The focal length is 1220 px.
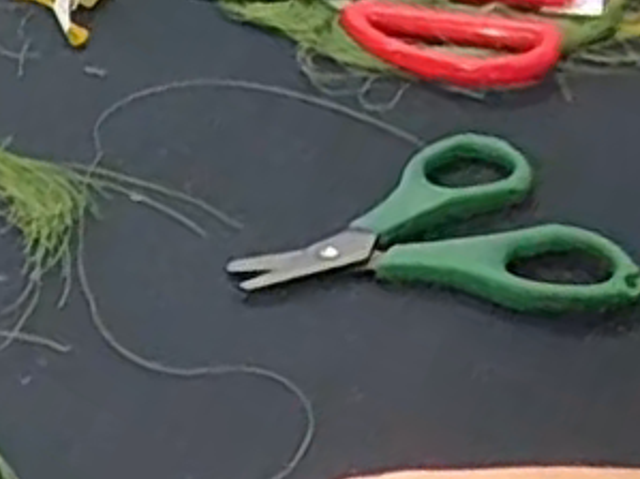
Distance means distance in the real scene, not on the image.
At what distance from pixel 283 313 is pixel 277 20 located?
0.159m

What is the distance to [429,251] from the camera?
1.084ft

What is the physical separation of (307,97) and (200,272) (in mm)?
101

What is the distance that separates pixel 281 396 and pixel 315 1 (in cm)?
20.2

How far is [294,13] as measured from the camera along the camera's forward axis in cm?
44.6

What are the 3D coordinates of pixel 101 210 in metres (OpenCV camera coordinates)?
(-0.062, -0.008, 0.348)

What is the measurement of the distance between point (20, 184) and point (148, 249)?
46 mm

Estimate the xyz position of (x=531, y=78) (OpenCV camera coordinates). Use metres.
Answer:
(0.067, -0.052, 0.408)

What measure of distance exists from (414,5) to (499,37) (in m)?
0.034

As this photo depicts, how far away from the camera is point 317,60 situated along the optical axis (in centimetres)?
41.6

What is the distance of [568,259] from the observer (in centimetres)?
32.8

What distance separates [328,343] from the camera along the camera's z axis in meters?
0.310

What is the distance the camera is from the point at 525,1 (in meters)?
0.449

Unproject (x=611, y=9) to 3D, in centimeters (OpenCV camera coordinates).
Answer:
(10.1, -8.2, 45.5)

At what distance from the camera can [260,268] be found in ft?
1.072

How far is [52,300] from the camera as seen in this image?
315 mm

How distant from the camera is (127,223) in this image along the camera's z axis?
343 millimetres
